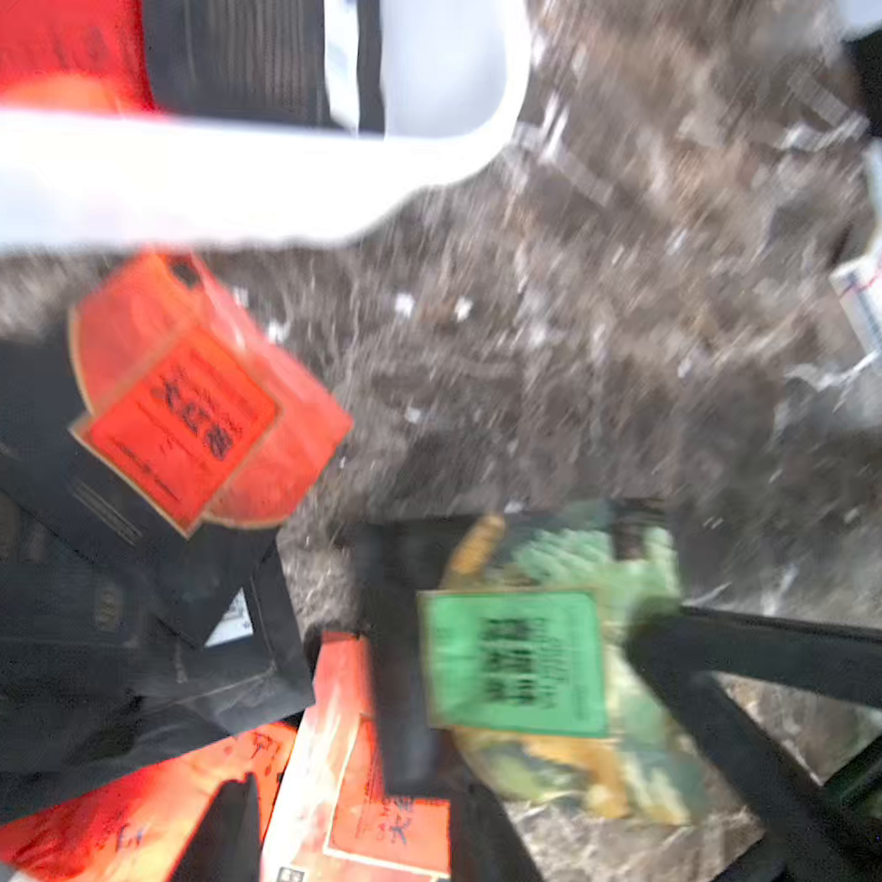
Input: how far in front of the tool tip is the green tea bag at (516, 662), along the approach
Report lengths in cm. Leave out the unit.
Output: 4.7
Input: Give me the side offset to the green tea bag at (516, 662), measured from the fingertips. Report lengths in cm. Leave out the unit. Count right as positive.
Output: 3.7
